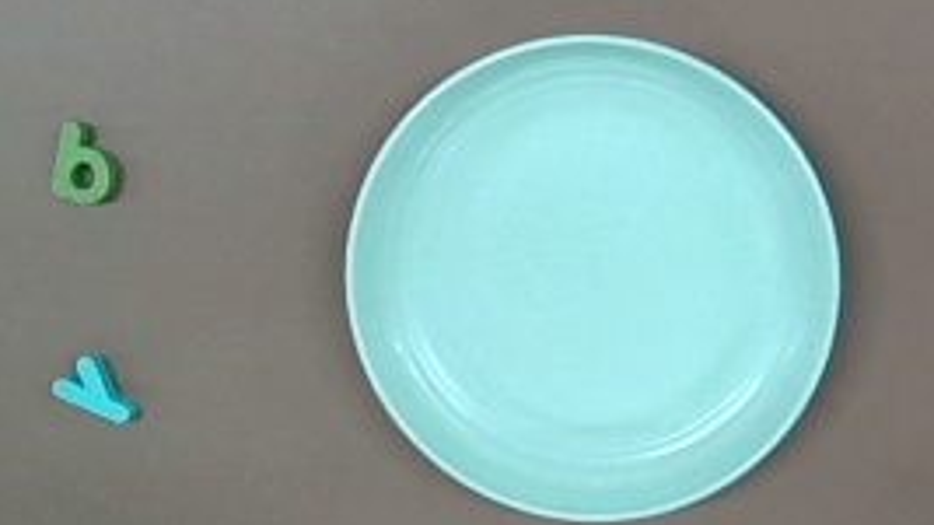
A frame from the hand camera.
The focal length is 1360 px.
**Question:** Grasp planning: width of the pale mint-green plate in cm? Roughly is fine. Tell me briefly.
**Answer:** 20 cm wide.

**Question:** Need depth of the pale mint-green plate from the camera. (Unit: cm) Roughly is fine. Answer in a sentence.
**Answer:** Its depth is about 56 cm.

